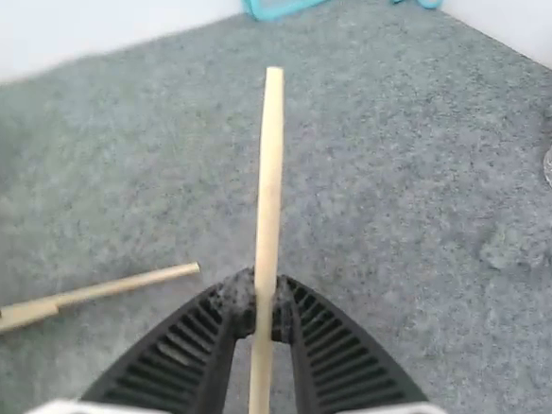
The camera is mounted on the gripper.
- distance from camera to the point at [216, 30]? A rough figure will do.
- 47 centimetres.
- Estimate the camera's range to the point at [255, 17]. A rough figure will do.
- 48 centimetres.
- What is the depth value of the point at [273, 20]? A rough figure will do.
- 48 centimetres.
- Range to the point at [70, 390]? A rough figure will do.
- 24 centimetres.
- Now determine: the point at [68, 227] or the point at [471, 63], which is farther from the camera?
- The point at [471, 63].
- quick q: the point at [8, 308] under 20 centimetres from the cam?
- No.
